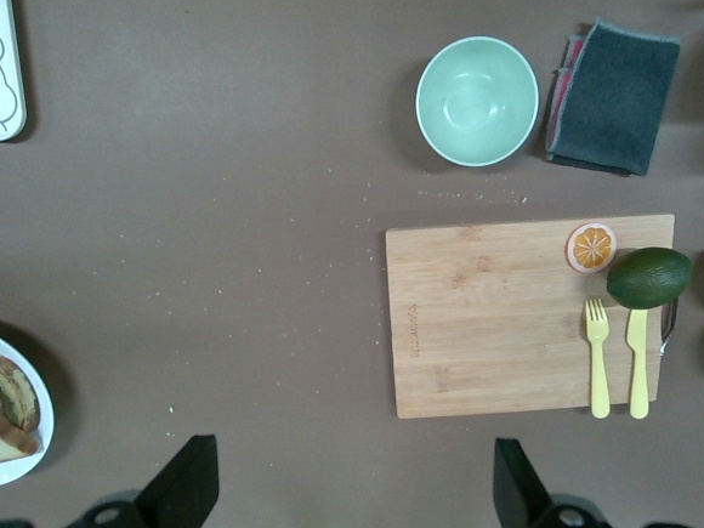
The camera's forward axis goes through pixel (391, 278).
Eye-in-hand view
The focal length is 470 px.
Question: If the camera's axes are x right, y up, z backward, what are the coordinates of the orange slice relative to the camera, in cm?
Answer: (22.7, 3.7, -53.2)

